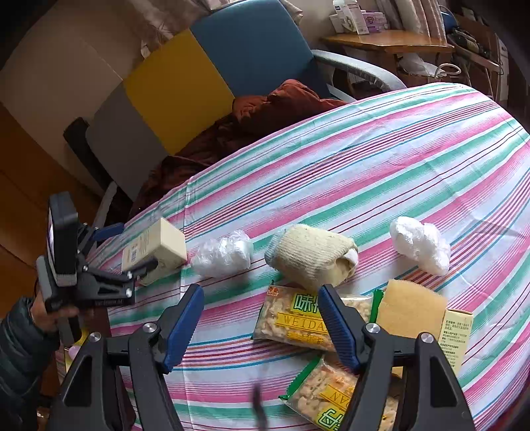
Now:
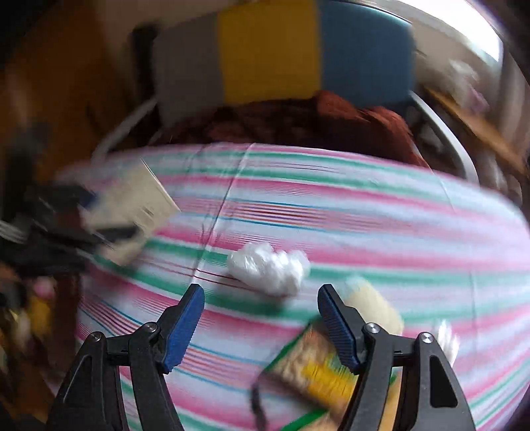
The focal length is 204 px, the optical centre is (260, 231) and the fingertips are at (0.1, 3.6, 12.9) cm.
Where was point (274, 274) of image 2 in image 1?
[219, 256]
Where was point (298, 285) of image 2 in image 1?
[245, 257]
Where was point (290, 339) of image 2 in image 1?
[261, 303]
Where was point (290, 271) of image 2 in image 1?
[231, 249]
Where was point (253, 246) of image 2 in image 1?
[202, 246]
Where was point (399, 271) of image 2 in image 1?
[338, 201]
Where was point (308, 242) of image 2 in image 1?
[248, 224]
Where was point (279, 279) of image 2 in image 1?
[226, 259]
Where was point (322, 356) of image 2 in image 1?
[287, 302]
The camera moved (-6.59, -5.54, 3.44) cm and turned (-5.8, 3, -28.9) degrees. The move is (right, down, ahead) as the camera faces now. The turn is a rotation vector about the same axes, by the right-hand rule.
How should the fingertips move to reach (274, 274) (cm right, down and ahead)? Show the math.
In image 1: (219, 256)
Lens distortion: small
With the camera's turn undone = (219, 256) rotated by (5.8, -3, 28.9) degrees = (206, 210)
Parallax in x = 206 - 274 = -68 px
Pixels from centre = 206 - 260 = -54 px
Depth = (focal length · move right - pixels from centre · move ahead) / parallax = (204 · (-6.59) - (-54) · 3.44) / (-68) = (-1344.36 - (-185.76)) / (-68) = -1158.6 / (-68) = 17.0 cm
Right of the camera = (x - centre x) · depth / focal length = (274 - 260) · 17.0 / 204 = 1.2 cm
Down from the camera = (y - centre y) · depth / focal length = (274 - 231) · 17.0 / 204 = 3.6 cm
Offset = (right, down, depth) - fingertips = (1.2, 3.6, 17.0) - (0.1, 3.6, 12.9) = (1.1, 0.0, 4.1) cm
Between the fingers? no
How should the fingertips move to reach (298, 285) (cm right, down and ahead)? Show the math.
In image 1: (245, 257)
Lens distortion: small
With the camera's turn undone = (245, 257) rotated by (5.8, -3, 28.9) degrees = (229, 224)
Parallax in x = 229 - 298 = -69 px
Pixels from centre = 229 - 260 = -31 px
Depth = (focal length · move right - pixels from centre · move ahead) / parallax = (204 · (-6.59) - (-31) · 3.44) / (-69) = (-1344.36 - (-106.64)) / (-69) = -1237.72 / (-69) = 17.9 cm
Right of the camera ≈ 3.5 cm
Down from the camera ≈ 4.9 cm
Offset = (right, down, depth) - fingertips = (3.5, 4.9, 17.9) - (0.1, 3.6, 12.9) = (3.4, 1.3, 5.0) cm
Between the fingers? no
